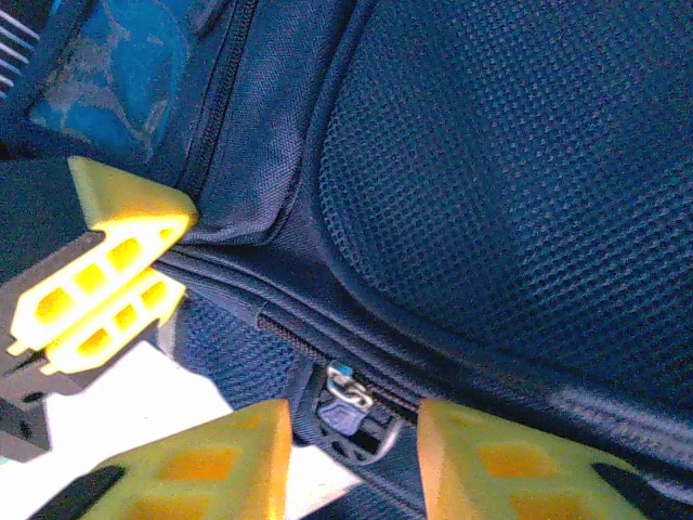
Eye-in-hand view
**Looking at this photo, what's the depth of the spot at x=530, y=362 (cm)? Number only.**
8.1

**Need the farther of the spot at x=113, y=354 and the spot at x=616, y=329 from the camera.**
spot at x=113, y=354

**The spot at x=543, y=416 and the spot at x=53, y=191: which of them is farther from the lens?**
spot at x=53, y=191

**Find the depth of the spot at x=397, y=290. (Unit: cm) Number only.**
9.9

**How far from the spot at x=530, y=362 is the spot at x=113, y=354 (cm)? Number only.**
12.9

